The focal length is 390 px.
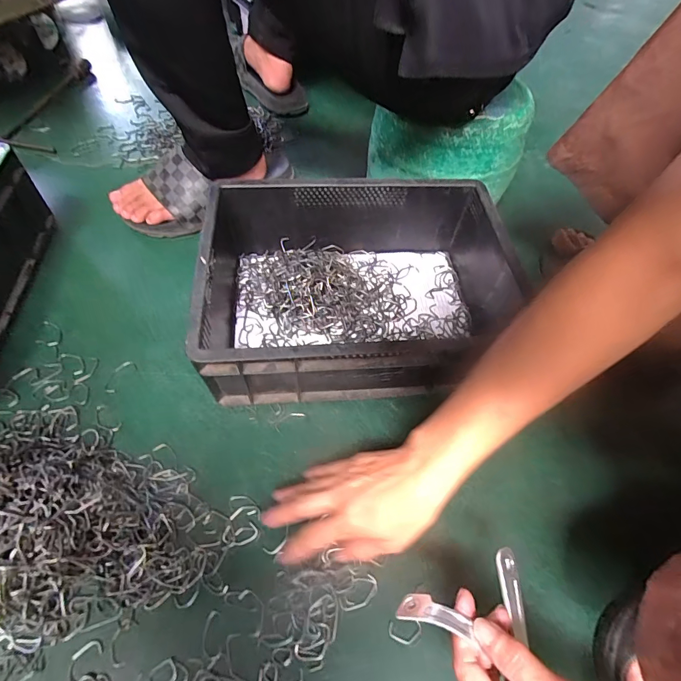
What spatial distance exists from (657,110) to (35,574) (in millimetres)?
653

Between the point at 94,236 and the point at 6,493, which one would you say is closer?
the point at 6,493

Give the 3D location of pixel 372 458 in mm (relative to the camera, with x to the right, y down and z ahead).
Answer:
(27, 99, 329)

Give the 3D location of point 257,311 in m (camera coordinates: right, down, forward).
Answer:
(-0.106, -0.036, 0.498)

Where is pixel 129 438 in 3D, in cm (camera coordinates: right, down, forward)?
(-22.0, 10.2, 40.8)

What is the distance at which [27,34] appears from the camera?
69.0 cm

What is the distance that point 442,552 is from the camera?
37.7cm

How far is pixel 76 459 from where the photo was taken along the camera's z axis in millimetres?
371

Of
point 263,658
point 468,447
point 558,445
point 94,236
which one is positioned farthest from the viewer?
point 94,236

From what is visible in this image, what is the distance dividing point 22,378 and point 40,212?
245 mm

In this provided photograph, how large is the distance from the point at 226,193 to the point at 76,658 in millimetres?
457

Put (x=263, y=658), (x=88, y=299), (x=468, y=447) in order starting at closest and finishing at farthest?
(x=468, y=447) < (x=263, y=658) < (x=88, y=299)

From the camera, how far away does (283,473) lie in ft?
1.32

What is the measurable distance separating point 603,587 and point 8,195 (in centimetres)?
76.6

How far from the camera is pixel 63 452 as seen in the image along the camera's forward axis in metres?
0.37

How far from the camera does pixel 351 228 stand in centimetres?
53.0

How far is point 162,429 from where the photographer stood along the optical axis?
41.6cm

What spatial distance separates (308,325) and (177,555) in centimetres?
27.4

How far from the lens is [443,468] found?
292mm

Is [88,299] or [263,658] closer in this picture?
[263,658]

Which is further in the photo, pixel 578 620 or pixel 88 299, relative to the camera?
pixel 88 299

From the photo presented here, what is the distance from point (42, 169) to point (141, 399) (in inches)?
17.87

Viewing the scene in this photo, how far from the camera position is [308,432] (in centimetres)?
43.0
